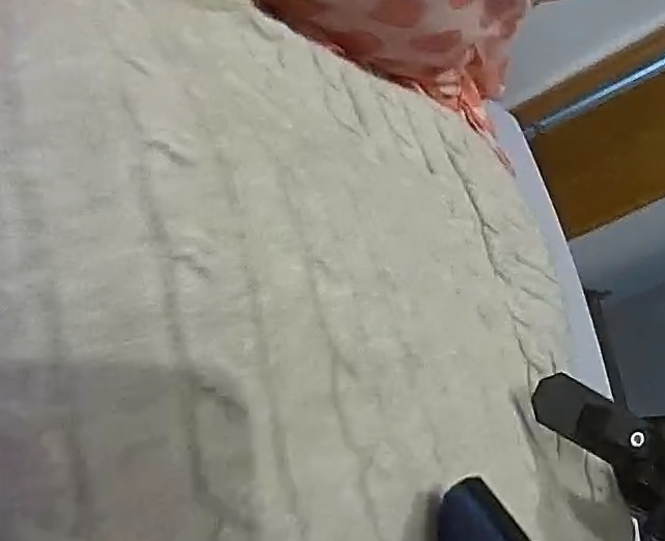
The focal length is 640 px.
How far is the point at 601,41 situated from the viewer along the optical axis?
624mm

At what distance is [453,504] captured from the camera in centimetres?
11.8

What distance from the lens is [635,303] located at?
3111 mm

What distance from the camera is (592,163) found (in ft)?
5.180

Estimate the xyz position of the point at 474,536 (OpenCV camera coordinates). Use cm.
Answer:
(2.8, 4.7, 10.8)

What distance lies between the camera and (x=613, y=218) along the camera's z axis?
5.126 feet

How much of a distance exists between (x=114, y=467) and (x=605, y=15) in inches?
26.12

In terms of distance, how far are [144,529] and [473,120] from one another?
408mm

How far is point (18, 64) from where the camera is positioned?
0.331ft

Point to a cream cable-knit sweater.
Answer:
(213, 360)

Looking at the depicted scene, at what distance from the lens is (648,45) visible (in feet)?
2.107

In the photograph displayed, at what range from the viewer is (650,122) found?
1.488 metres

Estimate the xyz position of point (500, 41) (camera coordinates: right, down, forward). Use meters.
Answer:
(0.127, -0.163, 0.431)
